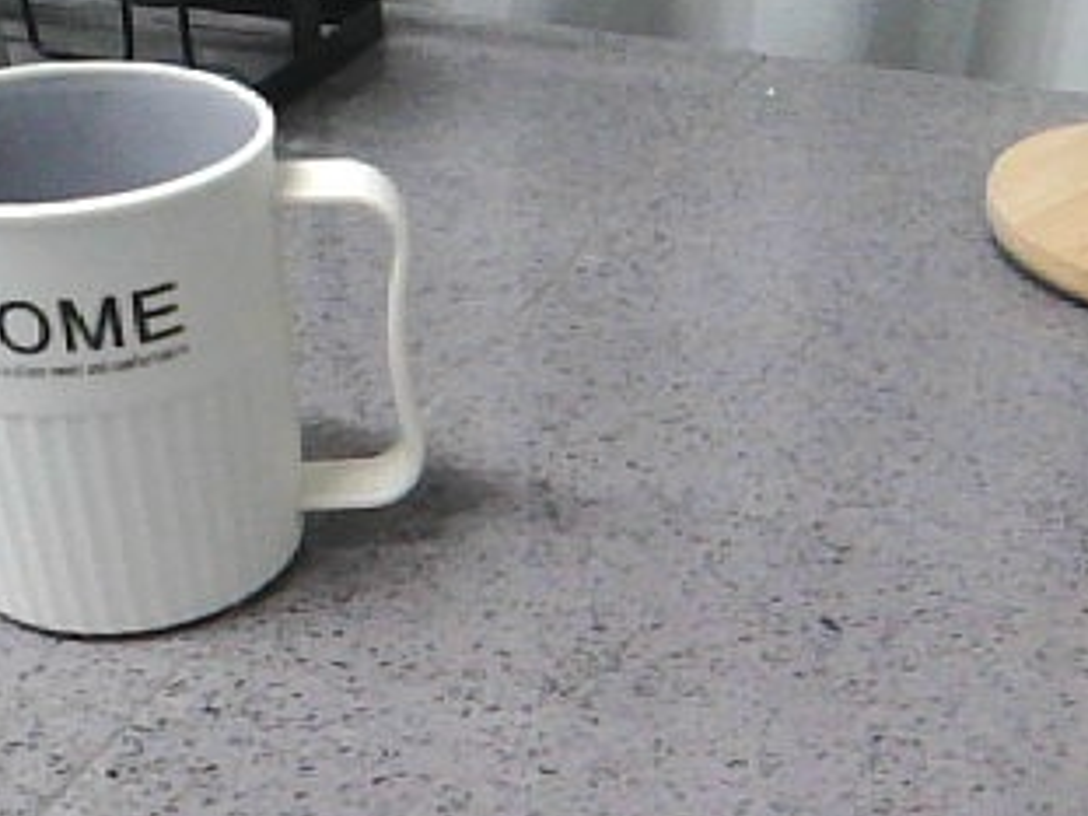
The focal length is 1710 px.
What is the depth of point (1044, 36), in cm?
65.2
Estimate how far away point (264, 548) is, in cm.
36.5
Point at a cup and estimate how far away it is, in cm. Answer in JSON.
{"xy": [64, 222], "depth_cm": 29.6}
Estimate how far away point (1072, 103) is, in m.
0.627
